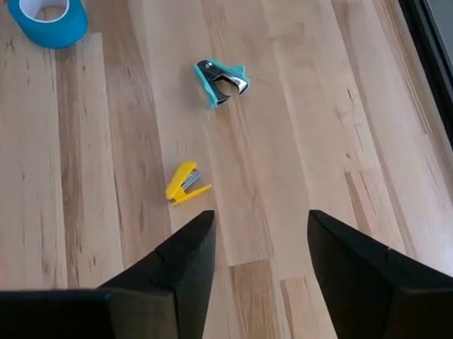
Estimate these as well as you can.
(1) To nest the yellow stapler onto the blue tape roll, which horizontal direction must the yellow stapler move as the camera sees it: right or left?
Solution: Left
(2) If this photo were printed on thin paper and held up to a light, would the yellow stapler look to the right or left of the blue tape roll when seen from the back?
Solution: Left
